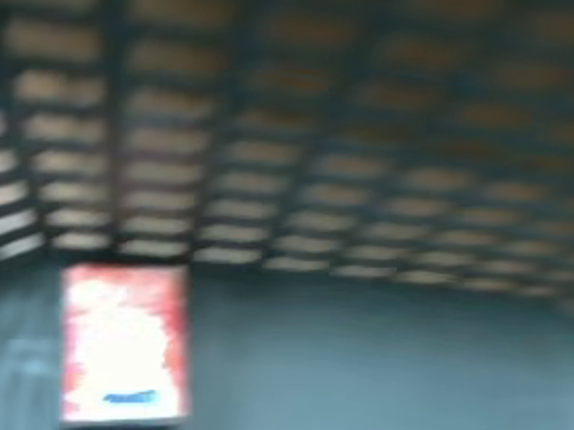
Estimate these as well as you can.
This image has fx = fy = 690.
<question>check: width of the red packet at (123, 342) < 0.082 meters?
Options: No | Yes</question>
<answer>Yes</answer>
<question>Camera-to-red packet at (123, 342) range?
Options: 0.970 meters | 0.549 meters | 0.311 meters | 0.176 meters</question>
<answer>0.311 meters</answer>
